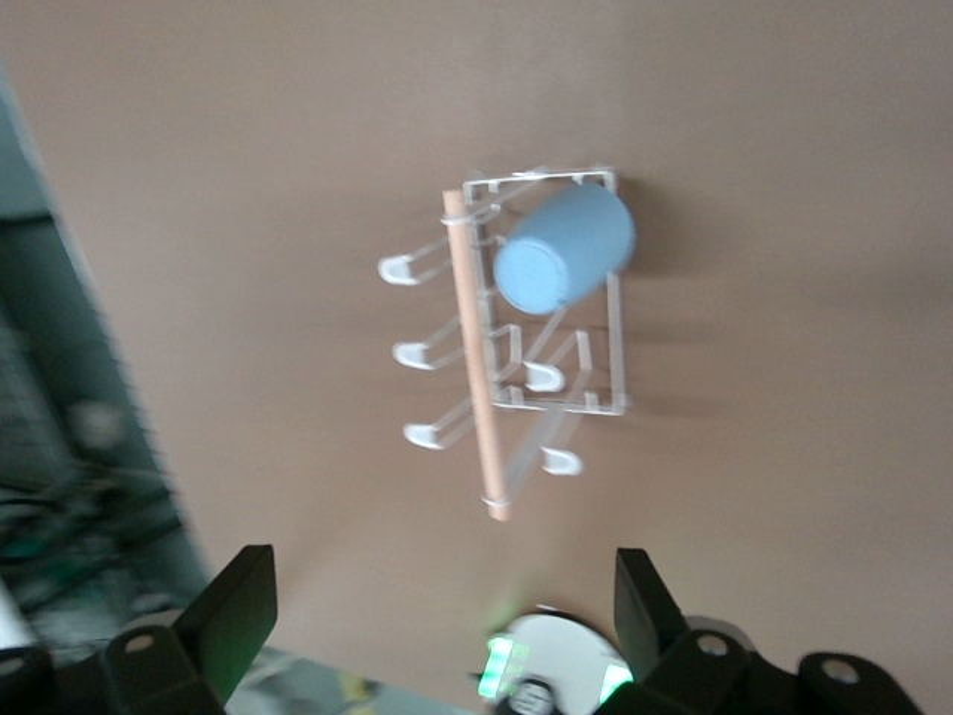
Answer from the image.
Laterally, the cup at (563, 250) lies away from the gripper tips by 6.2 centimetres right.
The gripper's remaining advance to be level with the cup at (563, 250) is 21.0 centimetres.
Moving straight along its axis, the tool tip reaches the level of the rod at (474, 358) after 23.8 centimetres.
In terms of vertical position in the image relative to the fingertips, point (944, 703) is further down.
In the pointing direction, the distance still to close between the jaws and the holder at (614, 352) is 38.6 centimetres.
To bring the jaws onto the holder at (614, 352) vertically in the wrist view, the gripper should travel 4.0 centimetres up.
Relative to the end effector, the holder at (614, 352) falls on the right.
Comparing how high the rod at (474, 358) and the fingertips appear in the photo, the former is higher.
